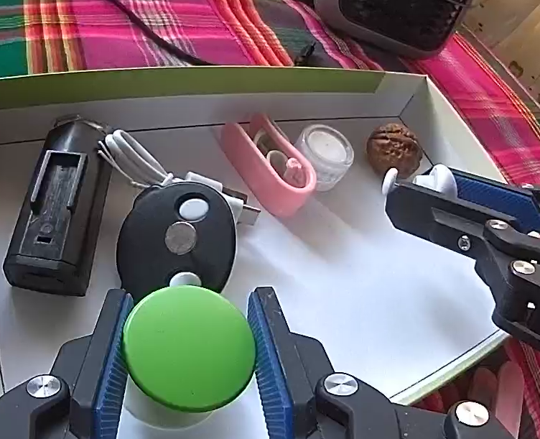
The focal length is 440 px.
Roughly how far is pixel (355, 435) from the black key fob near (179, 236) in the actual scene?
roughly 8.9 centimetres
How much deeper does pixel (352, 90) sit in the image than the white tray near (340, 297)?
roughly 4.7 centimetres
Along the viewing direction, how far away is the black key fob near (179, 236)?
roughly 14.0 centimetres
What's the distance from my viewpoint to the black battery holder near (56, 218)?
roughly 12.7 centimetres
The pink case near (268, 164) is how far from the camera?
roughly 17.8 centimetres
Measured from the camera, is the round green-lidded white jar near (189, 347) farther than pixel (185, 203)? Return a boolean.
false
What's the depth of pixel (408, 48) in this frame?
roughly 31.6 centimetres
What distance separates the black battery holder near (56, 218) from the round green-lidded white jar near (189, 347)?
roughly 6.2 centimetres
